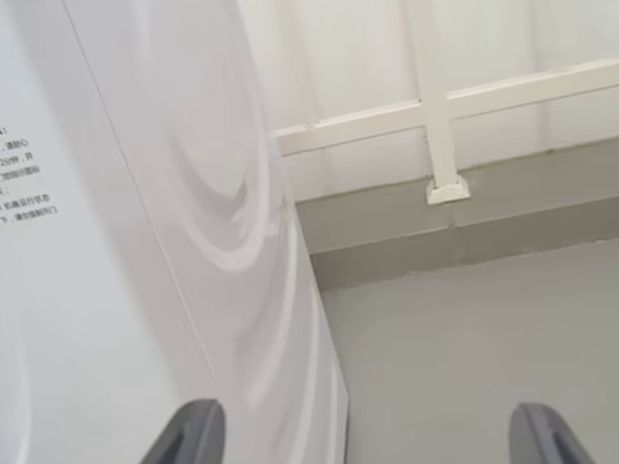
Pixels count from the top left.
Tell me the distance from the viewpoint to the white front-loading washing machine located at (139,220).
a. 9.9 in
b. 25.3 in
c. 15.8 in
c
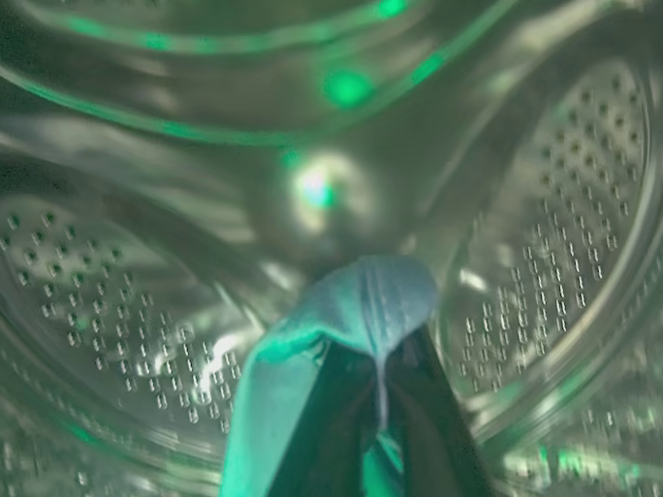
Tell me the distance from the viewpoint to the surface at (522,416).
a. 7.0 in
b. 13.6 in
b
